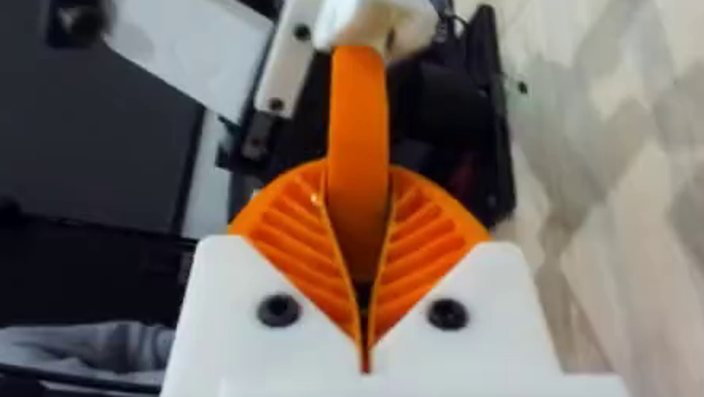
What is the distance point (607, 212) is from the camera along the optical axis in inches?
12.91

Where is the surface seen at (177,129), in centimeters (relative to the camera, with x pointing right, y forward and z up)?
(-59.7, 198.1, 23.6)

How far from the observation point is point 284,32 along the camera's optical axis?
0.26 meters

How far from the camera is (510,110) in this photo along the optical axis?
0.45 metres

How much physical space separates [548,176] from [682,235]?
0.392 feet

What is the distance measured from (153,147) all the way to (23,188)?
409mm

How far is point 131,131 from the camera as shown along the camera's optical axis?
1.93m

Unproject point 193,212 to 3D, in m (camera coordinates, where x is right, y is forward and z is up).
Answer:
(-0.531, 1.956, -0.047)

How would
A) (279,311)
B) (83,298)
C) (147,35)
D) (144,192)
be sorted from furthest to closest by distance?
(144,192), (83,298), (147,35), (279,311)

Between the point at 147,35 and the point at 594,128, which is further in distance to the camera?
the point at 594,128

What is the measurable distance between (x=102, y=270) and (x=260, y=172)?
1.55m

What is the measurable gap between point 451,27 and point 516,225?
0.27 meters

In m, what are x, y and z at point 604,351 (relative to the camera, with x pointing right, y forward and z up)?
(0.133, 0.313, -0.080)

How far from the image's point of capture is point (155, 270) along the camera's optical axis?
1.74 m

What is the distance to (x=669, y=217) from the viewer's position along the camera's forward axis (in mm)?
285

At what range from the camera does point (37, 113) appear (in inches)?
73.25

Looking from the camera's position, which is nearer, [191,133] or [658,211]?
[658,211]

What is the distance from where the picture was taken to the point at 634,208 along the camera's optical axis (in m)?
0.31

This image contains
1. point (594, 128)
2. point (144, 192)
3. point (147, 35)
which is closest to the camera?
point (147, 35)

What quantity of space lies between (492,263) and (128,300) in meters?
1.69

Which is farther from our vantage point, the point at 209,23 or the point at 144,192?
the point at 144,192

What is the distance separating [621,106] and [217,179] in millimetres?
1782

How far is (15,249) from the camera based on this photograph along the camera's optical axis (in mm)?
1647
